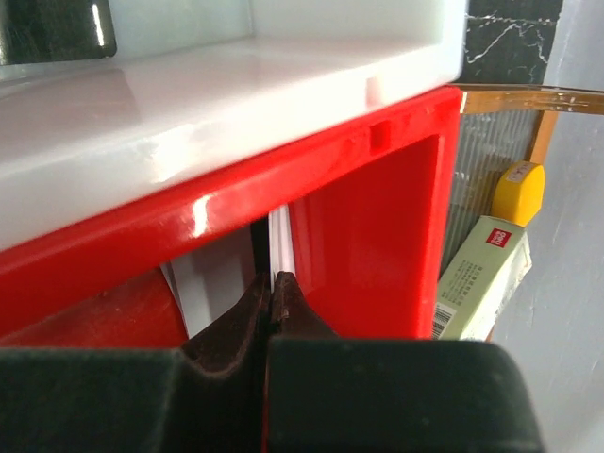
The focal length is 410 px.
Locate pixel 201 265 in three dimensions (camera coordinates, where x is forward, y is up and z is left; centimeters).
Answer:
(16.2, -1.6, 4.0)

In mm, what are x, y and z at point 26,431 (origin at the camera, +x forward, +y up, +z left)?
(29, -15, 20)

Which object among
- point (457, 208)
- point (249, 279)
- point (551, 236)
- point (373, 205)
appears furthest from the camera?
point (551, 236)

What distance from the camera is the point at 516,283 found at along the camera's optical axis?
29.3 cm

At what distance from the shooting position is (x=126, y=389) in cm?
3.1

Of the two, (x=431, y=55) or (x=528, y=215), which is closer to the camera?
(x=431, y=55)

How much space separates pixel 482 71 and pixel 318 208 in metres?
0.188

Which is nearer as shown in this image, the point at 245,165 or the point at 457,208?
the point at 245,165

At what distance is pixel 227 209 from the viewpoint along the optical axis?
6.8 cm

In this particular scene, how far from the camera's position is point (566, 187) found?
361mm

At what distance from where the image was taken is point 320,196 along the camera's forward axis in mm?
146

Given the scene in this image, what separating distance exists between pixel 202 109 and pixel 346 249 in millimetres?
93

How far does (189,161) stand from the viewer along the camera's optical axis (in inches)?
2.51

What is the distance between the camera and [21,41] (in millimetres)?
102

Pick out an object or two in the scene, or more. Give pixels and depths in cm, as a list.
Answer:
- red bin (365, 245): 13.9 cm
- thin white card (281, 241): 17.0 cm

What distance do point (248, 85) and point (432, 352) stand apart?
2.32 inches

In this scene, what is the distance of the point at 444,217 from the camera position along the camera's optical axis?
12.0cm

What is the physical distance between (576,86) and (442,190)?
314mm
